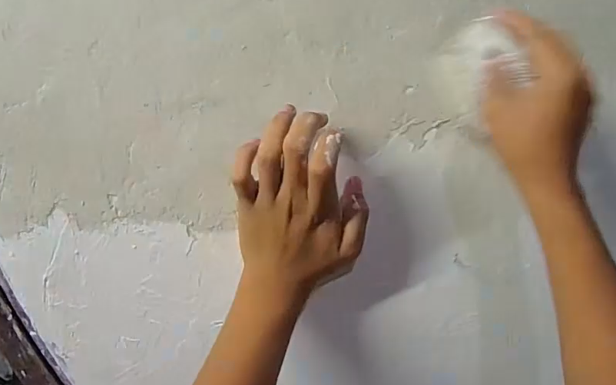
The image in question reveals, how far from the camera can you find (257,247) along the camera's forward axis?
359 millimetres

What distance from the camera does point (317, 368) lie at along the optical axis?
1.475 ft

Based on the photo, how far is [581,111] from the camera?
0.931 feet

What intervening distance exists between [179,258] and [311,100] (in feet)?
0.573

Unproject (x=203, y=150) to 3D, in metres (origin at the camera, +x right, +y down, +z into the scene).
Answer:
(-0.085, -0.033, 0.376)

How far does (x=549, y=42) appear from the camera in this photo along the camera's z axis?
0.276 metres

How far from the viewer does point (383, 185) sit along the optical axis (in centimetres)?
39.5

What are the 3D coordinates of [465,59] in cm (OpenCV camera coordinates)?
(13.1, -11.1, 36.9)

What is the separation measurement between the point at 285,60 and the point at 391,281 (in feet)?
0.711

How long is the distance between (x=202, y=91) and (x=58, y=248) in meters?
0.196

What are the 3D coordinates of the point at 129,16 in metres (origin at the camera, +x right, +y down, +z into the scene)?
(-0.146, -0.136, 0.339)

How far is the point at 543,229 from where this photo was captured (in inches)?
11.41

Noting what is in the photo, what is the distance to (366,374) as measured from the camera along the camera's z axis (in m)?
0.451

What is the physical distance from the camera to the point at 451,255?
1.369 feet

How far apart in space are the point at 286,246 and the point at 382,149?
0.376 feet

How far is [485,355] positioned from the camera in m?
0.455
